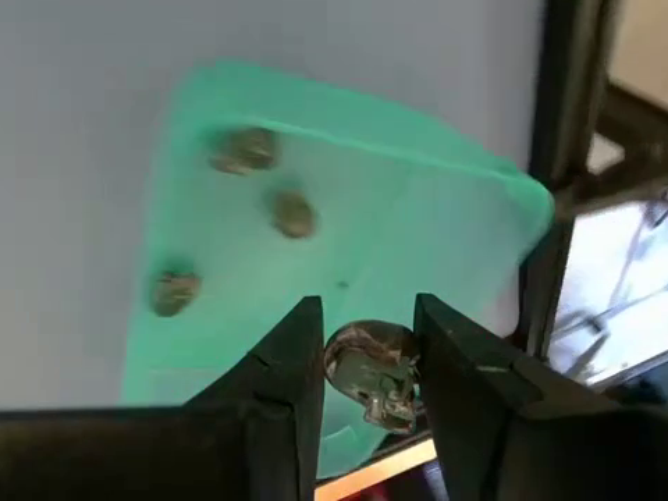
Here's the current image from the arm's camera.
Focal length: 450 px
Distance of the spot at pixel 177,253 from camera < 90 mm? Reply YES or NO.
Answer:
NO.
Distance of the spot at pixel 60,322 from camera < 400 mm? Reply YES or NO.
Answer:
YES.
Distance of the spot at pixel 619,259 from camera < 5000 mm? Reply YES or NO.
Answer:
YES.
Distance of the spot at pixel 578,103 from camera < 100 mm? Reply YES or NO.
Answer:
NO.
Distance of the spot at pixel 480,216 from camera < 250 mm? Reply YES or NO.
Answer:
YES.
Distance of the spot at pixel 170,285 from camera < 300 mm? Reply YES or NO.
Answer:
YES.
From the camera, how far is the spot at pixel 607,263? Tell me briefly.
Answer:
It's about 2059 mm away.
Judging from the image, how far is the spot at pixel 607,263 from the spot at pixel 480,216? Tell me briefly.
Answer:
Around 2214 mm, point to point.
